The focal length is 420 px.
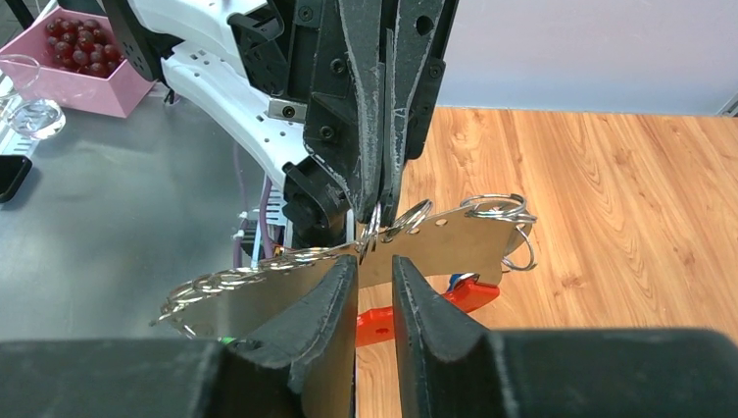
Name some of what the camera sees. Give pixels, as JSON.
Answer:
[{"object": "keyring", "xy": [410, 215]}, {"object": "shiny metal plate", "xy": [457, 244]}]

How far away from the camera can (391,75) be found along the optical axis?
0.508 ft

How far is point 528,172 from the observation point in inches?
25.29

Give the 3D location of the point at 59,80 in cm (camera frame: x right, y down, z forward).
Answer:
(-44.7, -18.4, 61.3)

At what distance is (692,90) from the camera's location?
748 millimetres

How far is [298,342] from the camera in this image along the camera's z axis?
2.92 inches

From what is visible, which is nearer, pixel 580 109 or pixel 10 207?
pixel 10 207

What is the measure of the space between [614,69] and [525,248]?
387mm

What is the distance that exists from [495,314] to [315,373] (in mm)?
489

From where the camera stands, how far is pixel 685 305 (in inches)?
20.85

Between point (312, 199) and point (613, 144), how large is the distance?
0.535 meters

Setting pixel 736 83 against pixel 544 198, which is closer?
pixel 544 198

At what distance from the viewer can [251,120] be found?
451 mm

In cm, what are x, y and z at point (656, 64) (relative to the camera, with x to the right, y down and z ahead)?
(48.9, -24.6, 70.1)

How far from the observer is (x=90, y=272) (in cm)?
51.8

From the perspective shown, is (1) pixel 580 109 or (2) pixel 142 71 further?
(1) pixel 580 109

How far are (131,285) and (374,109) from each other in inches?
18.95

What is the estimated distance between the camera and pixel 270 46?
0.977 feet
